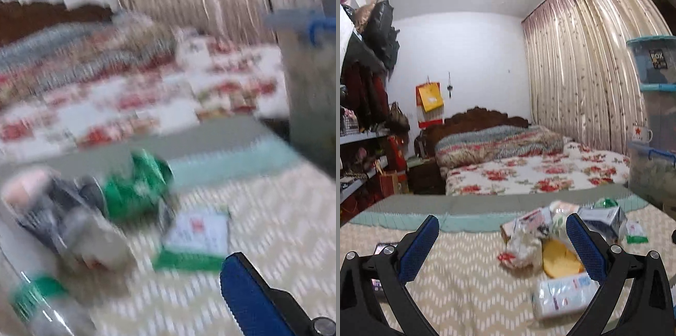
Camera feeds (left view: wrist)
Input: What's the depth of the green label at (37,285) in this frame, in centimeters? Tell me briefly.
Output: Maybe 20.2 centimeters.
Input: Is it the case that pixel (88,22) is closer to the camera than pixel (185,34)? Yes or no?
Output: no
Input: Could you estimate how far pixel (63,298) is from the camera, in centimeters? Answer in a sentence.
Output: I'd estimate 19.9 centimeters.
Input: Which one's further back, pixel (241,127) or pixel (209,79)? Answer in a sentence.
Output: Pixel (209,79) is the farther one.
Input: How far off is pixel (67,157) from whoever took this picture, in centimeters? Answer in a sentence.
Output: It's about 56.0 centimeters away.
